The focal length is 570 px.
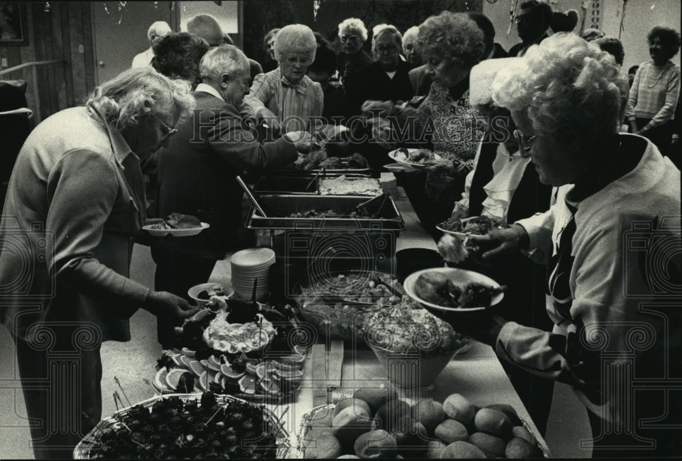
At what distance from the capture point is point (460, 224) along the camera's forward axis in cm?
168

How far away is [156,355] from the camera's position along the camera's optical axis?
235 cm

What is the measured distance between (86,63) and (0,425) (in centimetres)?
129

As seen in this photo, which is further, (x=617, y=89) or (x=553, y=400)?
(x=553, y=400)

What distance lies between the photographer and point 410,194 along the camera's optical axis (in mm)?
2883

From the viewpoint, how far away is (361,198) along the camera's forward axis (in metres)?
2.18

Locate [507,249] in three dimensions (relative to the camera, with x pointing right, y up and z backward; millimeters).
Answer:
(440, -49, -1497)

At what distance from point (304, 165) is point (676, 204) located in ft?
6.66

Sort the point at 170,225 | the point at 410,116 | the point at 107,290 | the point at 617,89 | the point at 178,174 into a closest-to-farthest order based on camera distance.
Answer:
the point at 617,89 < the point at 107,290 < the point at 170,225 < the point at 178,174 < the point at 410,116

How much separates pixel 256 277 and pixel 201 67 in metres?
0.94

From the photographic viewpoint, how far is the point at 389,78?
119 inches

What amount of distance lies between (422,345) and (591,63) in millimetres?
657

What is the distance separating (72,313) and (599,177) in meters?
1.21

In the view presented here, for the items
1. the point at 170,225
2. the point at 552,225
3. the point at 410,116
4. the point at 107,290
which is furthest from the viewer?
the point at 410,116

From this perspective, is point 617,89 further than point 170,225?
No

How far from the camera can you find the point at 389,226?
5.67ft

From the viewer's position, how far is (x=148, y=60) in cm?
178

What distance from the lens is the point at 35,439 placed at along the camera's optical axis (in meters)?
1.49

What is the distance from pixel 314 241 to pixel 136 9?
815 millimetres

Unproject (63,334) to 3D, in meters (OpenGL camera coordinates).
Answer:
(-0.68, -0.25, -1.39)

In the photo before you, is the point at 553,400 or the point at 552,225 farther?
the point at 553,400

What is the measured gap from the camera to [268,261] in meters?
1.80

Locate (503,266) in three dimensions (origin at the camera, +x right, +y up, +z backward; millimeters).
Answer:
(473, -104, -1649)
